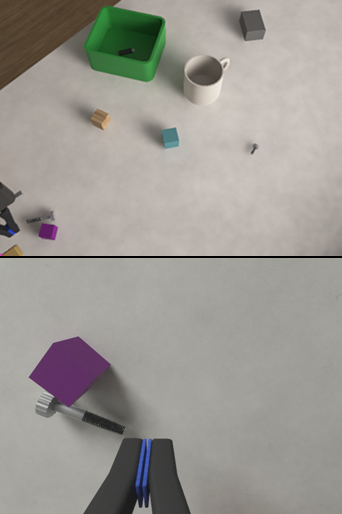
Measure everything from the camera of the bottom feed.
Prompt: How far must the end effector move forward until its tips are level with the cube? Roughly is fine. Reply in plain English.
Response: 0.03 m more.

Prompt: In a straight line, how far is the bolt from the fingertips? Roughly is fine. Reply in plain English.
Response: Distance is 0.07 m.

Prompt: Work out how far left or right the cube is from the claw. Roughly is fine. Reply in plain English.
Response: Approximately 0.04 m to the left.

